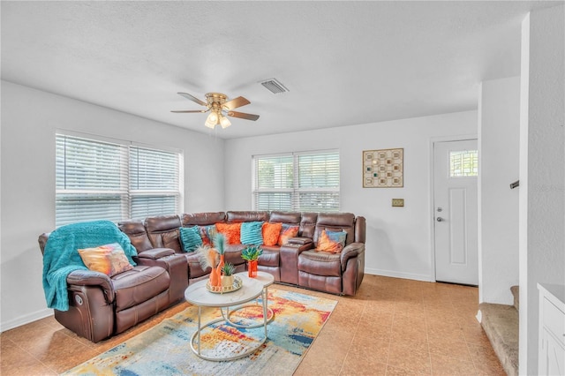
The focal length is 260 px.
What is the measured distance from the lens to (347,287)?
130 inches

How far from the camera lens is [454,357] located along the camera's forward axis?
6.90 ft

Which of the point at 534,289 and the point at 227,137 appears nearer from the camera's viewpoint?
the point at 534,289

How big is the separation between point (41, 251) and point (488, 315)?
14.6 ft

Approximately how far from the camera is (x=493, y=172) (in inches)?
98.7

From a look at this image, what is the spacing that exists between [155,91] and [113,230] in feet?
5.55

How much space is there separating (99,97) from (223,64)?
1.83 metres

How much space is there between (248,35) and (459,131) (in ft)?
10.9

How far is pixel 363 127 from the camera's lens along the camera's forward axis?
4371mm

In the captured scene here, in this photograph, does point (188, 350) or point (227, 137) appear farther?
point (227, 137)

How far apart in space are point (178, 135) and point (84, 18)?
2944 mm

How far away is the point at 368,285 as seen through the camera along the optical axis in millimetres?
3762

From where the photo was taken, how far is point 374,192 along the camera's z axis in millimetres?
4285

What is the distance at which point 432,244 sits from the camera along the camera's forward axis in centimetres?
388

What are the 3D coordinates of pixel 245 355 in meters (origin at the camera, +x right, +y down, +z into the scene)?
(-0.30, 1.36, 2.13)

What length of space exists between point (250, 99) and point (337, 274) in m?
2.43

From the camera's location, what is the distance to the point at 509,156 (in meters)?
2.47

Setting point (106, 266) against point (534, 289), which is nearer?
point (534, 289)

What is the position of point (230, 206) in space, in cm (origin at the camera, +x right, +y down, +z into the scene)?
(-110, 38, 558)

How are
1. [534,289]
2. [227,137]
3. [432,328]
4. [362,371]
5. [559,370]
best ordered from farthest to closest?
1. [227,137]
2. [432,328]
3. [362,371]
4. [534,289]
5. [559,370]

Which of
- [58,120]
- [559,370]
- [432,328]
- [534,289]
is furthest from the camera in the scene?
[58,120]

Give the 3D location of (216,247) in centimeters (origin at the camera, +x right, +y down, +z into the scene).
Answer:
(-63, 57, 251)

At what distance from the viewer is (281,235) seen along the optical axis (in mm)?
4258
